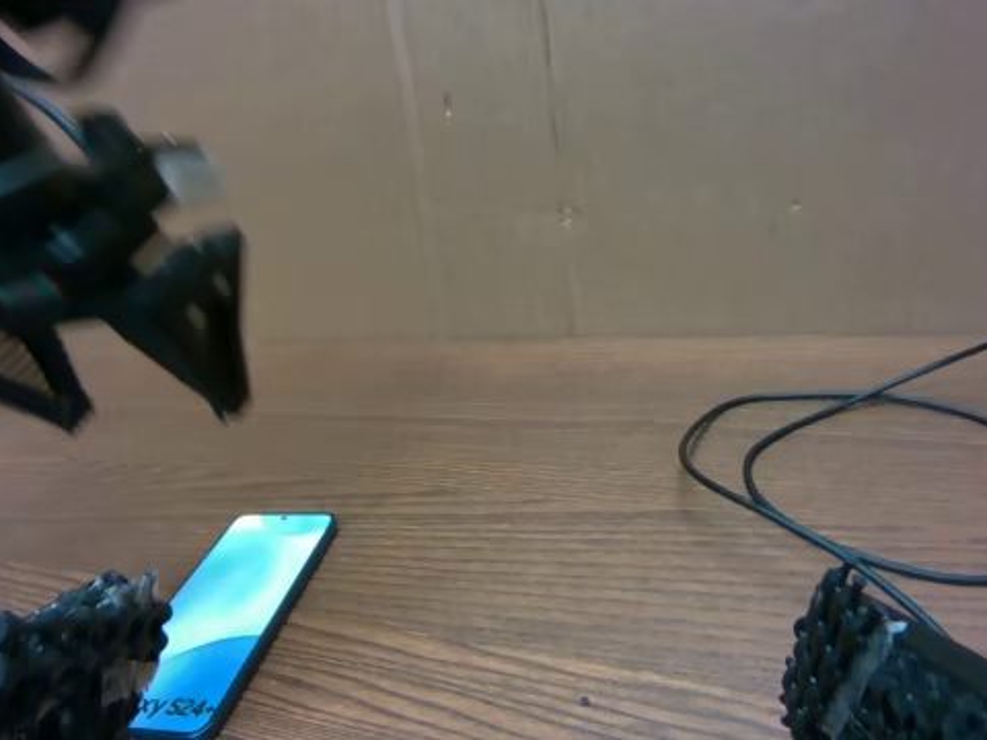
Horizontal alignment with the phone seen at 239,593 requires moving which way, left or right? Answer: left
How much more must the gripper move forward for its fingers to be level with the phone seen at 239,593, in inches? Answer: 8.6
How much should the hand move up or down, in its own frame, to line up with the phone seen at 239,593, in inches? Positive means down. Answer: 8.0
